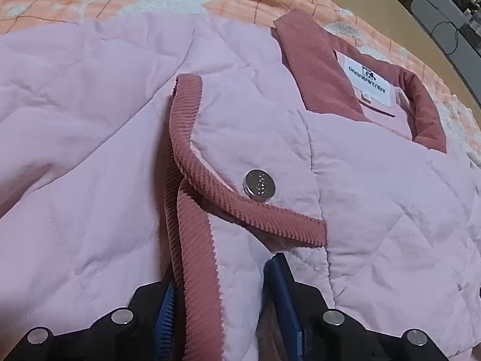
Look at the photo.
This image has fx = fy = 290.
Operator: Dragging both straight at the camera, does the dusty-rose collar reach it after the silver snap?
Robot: Yes
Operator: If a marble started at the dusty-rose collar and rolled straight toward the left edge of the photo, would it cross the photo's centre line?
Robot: Yes
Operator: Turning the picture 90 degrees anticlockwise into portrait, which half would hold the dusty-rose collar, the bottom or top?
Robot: Top
